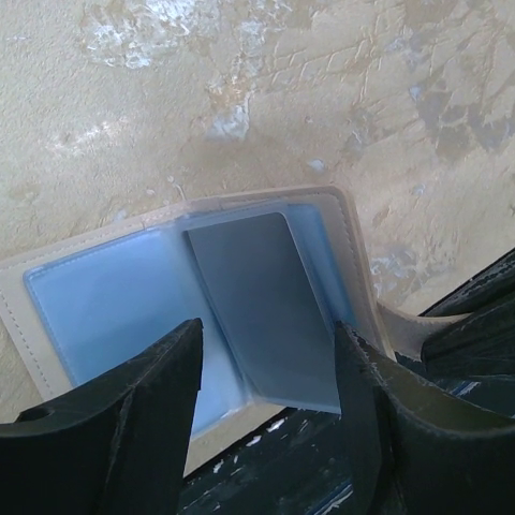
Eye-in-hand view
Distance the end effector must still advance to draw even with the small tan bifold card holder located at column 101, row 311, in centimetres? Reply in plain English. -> The fingertips would draw even with the small tan bifold card holder located at column 101, row 311 after a forward move of 1.6 centimetres.
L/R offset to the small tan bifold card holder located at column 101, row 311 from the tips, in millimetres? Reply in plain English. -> In the left-right direction, the small tan bifold card holder located at column 101, row 311 is displaced from the claw by 68 millimetres to the left.
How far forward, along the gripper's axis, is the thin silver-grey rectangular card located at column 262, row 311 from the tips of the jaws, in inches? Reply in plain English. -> For the fingertips to be even with the thin silver-grey rectangular card located at column 262, row 311, the arm must advance 0.6 inches.
